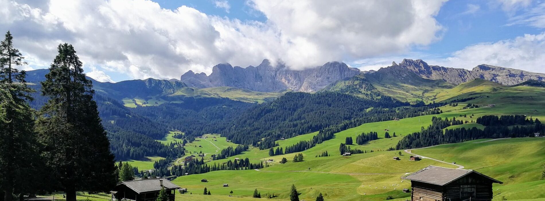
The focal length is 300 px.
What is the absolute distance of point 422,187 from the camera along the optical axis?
4909 centimetres

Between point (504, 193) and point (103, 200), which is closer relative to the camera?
point (103, 200)

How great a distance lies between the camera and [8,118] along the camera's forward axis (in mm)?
35656

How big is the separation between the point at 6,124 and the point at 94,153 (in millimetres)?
11401

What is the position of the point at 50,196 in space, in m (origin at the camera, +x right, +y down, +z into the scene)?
(-45.09, 19.45, 60.81)

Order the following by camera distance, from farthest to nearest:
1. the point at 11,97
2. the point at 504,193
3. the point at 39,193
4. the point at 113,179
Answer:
the point at 504,193
the point at 113,179
the point at 39,193
the point at 11,97

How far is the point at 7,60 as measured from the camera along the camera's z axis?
3966cm

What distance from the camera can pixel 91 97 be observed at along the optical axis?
147 feet

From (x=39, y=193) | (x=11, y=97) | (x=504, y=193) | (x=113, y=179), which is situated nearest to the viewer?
(x=11, y=97)

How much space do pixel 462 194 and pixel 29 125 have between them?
6073cm

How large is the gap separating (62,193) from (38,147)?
1604 inches

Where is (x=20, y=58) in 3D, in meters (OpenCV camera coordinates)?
(-34.35, -5.77, 40.94)

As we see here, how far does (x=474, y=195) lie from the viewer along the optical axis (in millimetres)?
45719

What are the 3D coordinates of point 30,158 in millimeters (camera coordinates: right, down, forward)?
(-29876, 7164, 37000)

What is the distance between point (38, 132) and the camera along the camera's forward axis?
1587 inches

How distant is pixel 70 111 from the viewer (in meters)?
41.4

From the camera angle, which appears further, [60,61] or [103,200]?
[103,200]

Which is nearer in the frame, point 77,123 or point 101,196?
point 77,123

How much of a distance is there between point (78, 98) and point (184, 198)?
37791 mm

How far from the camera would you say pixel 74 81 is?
43.1m

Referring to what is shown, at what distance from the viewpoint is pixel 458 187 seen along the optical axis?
4497 centimetres

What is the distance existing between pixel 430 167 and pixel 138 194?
50.6m

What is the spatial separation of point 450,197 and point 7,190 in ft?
194
